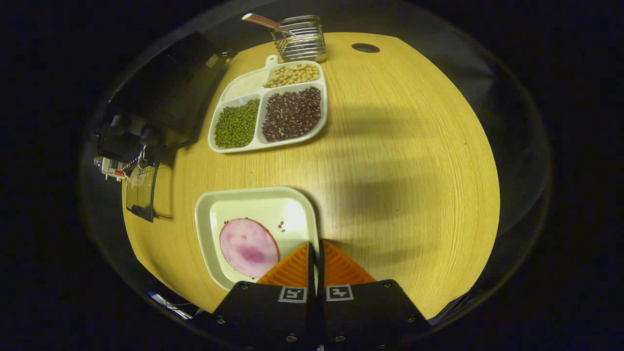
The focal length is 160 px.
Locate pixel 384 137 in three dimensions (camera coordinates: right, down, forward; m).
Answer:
(0.074, -0.048, 0.143)

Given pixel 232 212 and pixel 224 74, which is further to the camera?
pixel 224 74

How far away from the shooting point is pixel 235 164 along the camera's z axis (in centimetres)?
16.8

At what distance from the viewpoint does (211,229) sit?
15.5 cm

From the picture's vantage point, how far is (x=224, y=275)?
0.14m

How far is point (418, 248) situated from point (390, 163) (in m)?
0.10

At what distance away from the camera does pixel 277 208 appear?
0.478ft

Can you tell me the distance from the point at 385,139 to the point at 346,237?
11.4cm

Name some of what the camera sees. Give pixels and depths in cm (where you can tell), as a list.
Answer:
- oven (161,97)
- pale square plate (253,207): 15.0 cm
- wire holder (298,36)

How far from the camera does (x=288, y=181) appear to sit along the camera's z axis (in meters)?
0.15

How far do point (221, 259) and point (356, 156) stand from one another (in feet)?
0.69

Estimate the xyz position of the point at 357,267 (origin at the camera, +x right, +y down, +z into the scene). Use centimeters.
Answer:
(3.1, 7.0, 8.9)

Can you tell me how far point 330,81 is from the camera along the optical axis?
167 millimetres

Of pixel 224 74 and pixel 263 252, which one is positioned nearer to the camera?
pixel 263 252

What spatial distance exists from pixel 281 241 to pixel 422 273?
16.2cm

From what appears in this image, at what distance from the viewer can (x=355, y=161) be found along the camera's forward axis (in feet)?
0.47

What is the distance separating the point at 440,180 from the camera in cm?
12.4

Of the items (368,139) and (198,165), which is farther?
(198,165)
